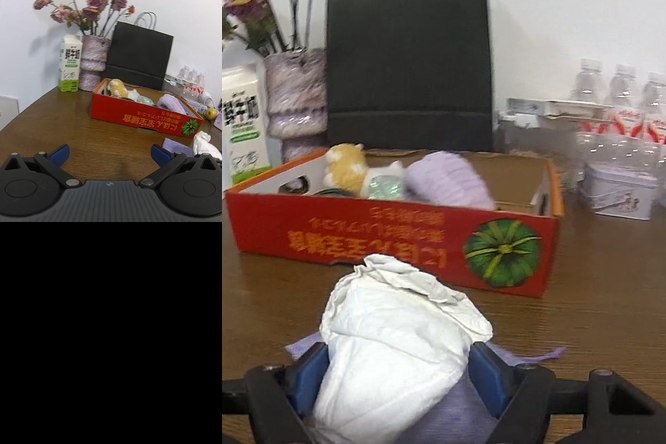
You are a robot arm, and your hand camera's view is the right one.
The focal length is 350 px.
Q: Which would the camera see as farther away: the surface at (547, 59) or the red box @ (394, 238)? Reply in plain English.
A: Of the surface at (547, 59) and the red box @ (394, 238), the one farther from the camera is the surface at (547, 59).
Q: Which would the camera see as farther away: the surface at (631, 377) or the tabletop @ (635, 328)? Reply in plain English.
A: Of the surface at (631, 377) and the tabletop @ (635, 328), the one farther from the camera is the tabletop @ (635, 328).
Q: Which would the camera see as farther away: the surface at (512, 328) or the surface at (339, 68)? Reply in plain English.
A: Of the surface at (512, 328) and the surface at (339, 68), the one farther from the camera is the surface at (339, 68).
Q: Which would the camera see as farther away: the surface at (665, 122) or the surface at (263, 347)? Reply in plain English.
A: Of the surface at (665, 122) and the surface at (263, 347), the one farther from the camera is the surface at (665, 122).
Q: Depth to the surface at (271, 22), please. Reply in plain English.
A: The scene depth at the surface at (271, 22) is 17.0 in.
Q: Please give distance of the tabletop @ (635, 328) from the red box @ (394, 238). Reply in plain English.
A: The real-world distance between the tabletop @ (635, 328) and the red box @ (394, 238) is approximately 8.1 in.
